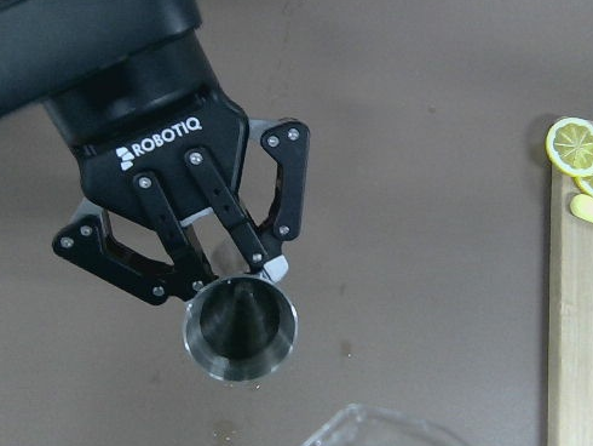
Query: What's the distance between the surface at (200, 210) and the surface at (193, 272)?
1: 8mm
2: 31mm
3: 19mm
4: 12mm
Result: 2
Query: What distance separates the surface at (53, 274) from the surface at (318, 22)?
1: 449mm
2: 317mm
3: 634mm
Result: 2
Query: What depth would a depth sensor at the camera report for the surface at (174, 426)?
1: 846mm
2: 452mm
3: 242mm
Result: 2
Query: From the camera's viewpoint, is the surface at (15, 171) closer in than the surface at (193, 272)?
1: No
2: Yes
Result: 1
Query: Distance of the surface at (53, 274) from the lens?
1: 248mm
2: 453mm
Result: 2
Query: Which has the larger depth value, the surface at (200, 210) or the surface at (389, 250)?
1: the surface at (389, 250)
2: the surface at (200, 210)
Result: 1
